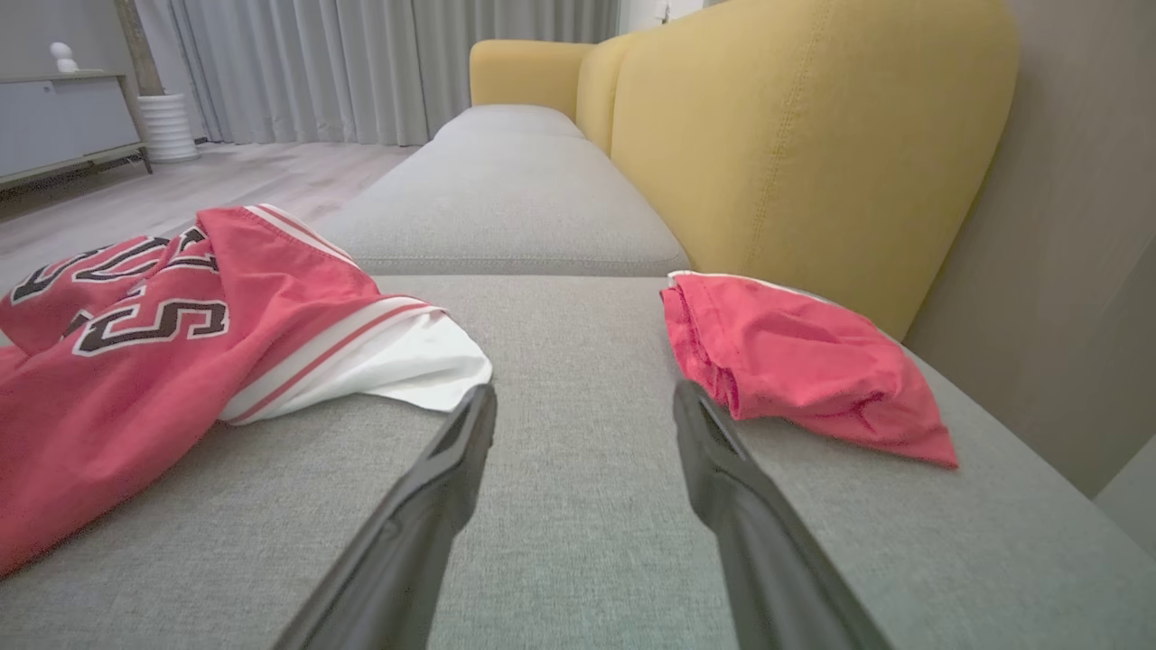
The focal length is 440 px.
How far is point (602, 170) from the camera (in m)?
1.00
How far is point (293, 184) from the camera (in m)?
2.18
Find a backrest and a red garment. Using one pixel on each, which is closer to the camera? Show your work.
Backrest: at (813, 109), depth ≈ 48.0 cm
Red garment: at (788, 357), depth ≈ 26.4 cm
Comparison: 26.4 < 48.0
Answer: red garment
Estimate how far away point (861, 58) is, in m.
0.45
